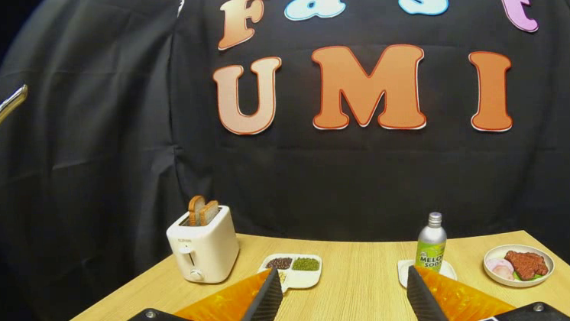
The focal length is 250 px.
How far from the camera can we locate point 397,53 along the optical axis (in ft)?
2.126

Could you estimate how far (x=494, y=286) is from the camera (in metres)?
0.319

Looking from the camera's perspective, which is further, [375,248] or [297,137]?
[297,137]

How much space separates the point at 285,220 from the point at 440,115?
669 mm

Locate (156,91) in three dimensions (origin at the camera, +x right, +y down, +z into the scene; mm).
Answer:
(-575, -336, 945)

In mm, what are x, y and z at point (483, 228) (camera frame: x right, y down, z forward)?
(660, 268, 624)

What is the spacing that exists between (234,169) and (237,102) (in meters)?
0.283

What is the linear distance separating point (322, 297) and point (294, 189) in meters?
0.462

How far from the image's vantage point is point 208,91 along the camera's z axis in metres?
0.931

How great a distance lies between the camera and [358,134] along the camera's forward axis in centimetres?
74.0

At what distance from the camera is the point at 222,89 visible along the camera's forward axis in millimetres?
901

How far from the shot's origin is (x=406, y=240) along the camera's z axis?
73.0 cm

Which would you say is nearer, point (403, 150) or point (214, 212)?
point (214, 212)

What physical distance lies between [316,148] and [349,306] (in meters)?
0.545

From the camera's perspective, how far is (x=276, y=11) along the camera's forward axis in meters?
0.775

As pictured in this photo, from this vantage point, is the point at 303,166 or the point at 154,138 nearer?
the point at 303,166

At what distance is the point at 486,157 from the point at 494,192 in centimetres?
14.8

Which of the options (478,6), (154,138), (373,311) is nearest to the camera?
(373,311)

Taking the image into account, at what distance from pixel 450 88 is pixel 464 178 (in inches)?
13.05

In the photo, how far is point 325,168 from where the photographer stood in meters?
0.799

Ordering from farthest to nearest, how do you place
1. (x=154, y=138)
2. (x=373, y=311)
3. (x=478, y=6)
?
(x=154, y=138)
(x=478, y=6)
(x=373, y=311)

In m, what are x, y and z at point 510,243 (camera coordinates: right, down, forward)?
(0.619, 0.273, 0.451)

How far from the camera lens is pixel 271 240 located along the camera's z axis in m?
0.762
